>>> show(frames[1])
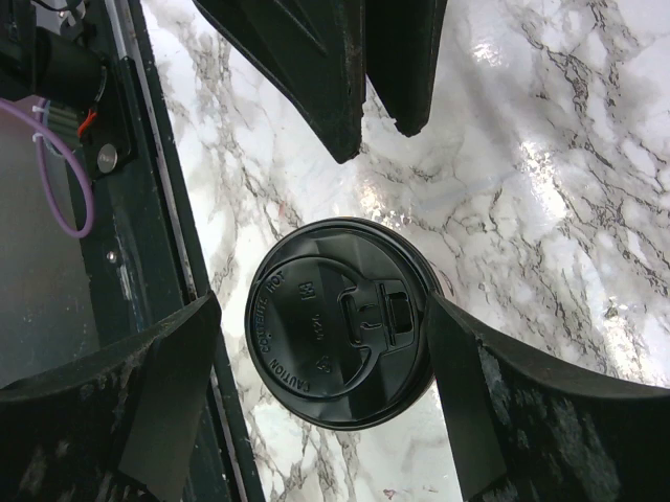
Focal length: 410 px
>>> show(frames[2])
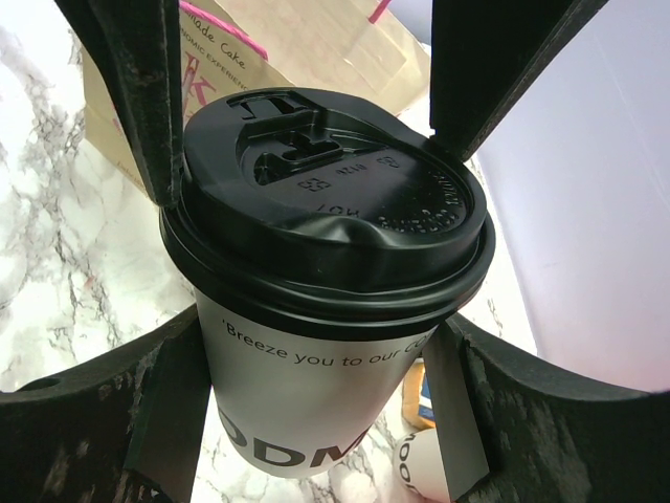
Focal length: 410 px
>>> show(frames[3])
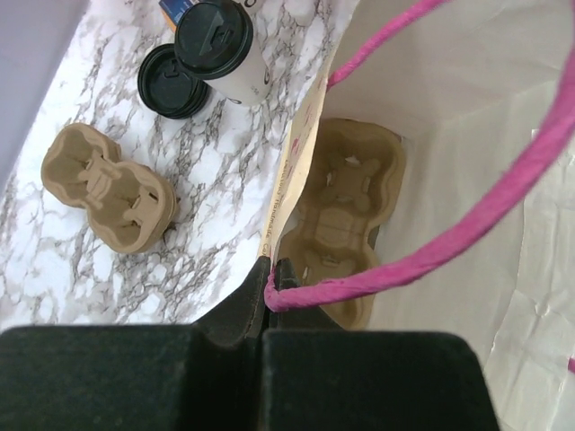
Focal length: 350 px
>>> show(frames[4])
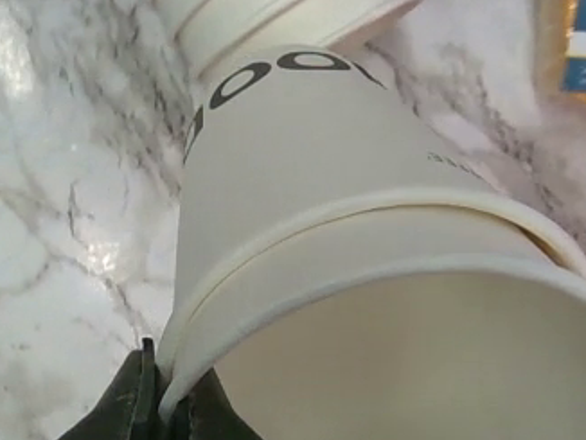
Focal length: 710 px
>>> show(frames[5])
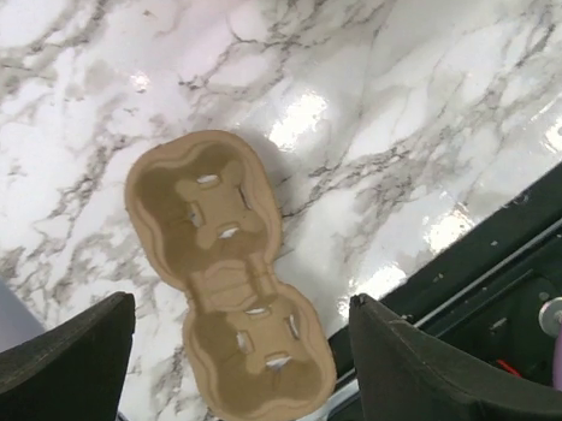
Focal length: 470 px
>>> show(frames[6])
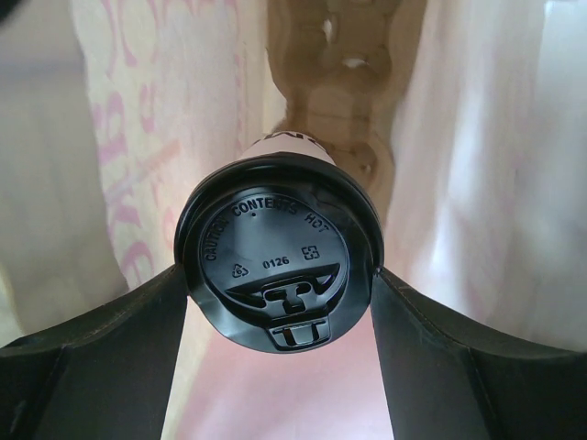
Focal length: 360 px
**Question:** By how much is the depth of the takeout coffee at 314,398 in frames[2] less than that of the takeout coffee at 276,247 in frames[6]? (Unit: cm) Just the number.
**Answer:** 3.4

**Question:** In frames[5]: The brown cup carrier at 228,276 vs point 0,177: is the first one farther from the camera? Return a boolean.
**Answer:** false

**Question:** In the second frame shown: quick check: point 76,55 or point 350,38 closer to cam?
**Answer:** point 350,38

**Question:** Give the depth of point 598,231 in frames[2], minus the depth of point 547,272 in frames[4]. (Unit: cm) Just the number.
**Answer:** 48.2

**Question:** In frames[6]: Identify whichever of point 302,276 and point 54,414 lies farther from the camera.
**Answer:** point 302,276

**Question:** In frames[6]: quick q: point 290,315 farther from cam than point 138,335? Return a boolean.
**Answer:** true

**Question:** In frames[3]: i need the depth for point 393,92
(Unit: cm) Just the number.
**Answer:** 30.2

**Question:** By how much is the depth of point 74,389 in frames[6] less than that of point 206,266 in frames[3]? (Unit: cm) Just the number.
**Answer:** 39.7

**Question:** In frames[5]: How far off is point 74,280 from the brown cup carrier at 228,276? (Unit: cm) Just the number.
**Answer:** 16.3

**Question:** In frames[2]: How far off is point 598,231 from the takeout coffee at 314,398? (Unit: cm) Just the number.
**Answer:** 62.1

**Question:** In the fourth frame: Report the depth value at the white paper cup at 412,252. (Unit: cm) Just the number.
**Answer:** 10.5

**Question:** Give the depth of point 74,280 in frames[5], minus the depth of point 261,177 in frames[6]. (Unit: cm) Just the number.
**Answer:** 27.1

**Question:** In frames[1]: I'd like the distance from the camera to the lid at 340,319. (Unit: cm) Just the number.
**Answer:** 16.4

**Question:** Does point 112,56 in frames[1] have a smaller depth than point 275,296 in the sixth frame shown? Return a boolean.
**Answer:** false

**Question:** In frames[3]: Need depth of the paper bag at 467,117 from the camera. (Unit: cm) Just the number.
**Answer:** 30.5

